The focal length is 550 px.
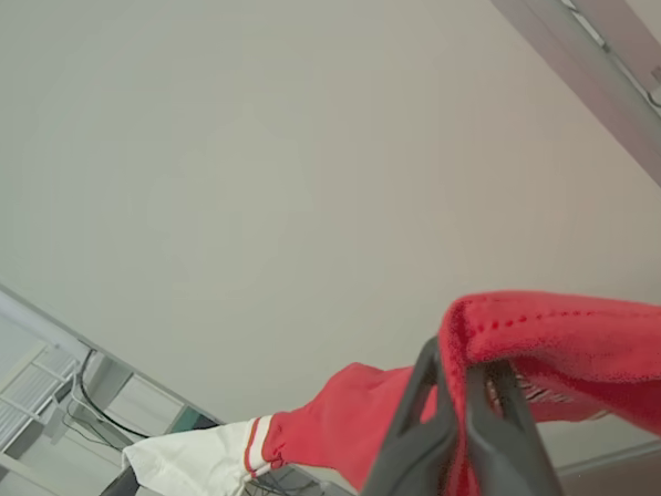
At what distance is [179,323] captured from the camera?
96.2cm

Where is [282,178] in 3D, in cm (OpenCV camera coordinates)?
(-5.0, -7.8, 63.9)

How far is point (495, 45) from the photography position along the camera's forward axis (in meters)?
0.431

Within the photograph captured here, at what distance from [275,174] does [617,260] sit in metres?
0.382

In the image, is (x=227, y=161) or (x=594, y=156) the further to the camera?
(x=227, y=161)

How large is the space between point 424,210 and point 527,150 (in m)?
0.138

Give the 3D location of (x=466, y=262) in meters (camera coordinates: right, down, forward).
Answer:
(0.153, 0.017, 0.603)

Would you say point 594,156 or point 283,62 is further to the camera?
point 283,62

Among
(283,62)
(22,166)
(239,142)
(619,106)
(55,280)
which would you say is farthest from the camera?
(55,280)

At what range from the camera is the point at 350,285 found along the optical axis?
0.717 m

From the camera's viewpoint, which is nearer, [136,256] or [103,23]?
[103,23]

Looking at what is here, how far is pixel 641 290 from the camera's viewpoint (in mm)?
520

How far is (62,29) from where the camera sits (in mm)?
629

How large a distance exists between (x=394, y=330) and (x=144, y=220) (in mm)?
365

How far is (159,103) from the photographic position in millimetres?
640

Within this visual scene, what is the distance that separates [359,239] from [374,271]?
52 mm

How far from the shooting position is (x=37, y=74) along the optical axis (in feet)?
2.271

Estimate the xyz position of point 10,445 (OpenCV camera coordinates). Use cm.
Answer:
(-114.2, 72.0, 224.6)

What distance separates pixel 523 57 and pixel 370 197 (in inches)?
9.10

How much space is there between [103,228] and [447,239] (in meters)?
0.512

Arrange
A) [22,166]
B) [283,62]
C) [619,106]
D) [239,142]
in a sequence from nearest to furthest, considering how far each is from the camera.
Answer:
[619,106] < [283,62] < [239,142] < [22,166]

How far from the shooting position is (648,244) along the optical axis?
1.581 ft

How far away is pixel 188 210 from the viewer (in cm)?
74.7
